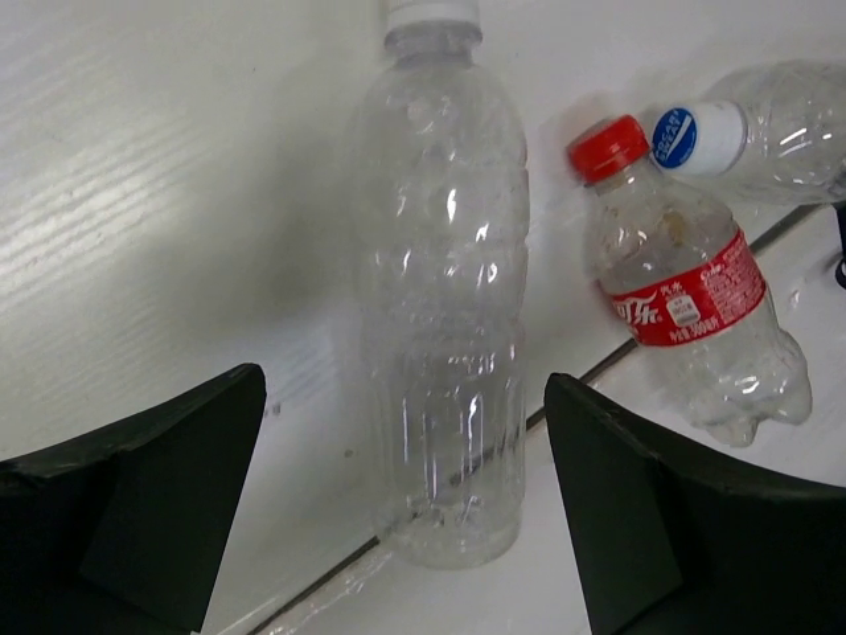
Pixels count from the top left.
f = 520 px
Q: If air were blown at the bottle located at [680, 277] from the outside inward toward the photo's middle, which way would the bottle located at [680, 277] be pushed, right or left?
A) right
B) left
A: B
Q: Suppose the image were accidentally flipped top-to-bottom. On which side of centre would the bottle located at [680, 277] then be, left or right?
A) right
B) left
A: A
